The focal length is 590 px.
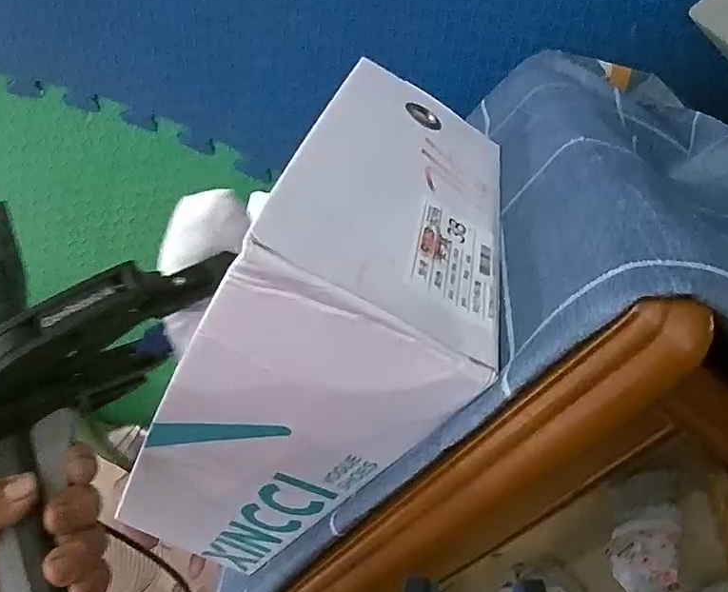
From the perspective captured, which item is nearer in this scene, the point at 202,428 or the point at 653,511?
the point at 202,428

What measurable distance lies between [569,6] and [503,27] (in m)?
0.064

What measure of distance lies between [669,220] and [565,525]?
0.324 metres

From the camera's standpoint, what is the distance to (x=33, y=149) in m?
0.640

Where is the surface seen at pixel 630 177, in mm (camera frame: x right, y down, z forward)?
(119, -60, 249)

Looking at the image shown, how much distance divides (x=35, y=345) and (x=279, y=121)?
0.456m

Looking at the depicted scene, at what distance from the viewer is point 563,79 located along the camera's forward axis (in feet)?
1.363

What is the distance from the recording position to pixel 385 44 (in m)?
0.537

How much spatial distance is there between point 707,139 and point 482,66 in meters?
0.238

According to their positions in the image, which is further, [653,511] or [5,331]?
[653,511]

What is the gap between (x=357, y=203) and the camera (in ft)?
0.861

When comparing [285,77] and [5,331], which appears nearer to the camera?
[5,331]

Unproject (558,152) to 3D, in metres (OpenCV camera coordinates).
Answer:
(0.103, -0.083, 0.307)

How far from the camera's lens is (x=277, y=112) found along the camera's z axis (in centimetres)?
60.8

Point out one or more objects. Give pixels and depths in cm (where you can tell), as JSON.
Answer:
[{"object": "blue cloth", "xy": [670, 228], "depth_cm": 20.8}, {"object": "wooden nightstand", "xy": [575, 400], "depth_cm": 20.1}, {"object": "white garment", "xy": [204, 224]}, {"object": "box", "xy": [337, 314], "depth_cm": 22.6}]

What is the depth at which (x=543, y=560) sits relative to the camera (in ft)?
1.444

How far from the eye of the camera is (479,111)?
20.08 inches

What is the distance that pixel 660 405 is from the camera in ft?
0.743
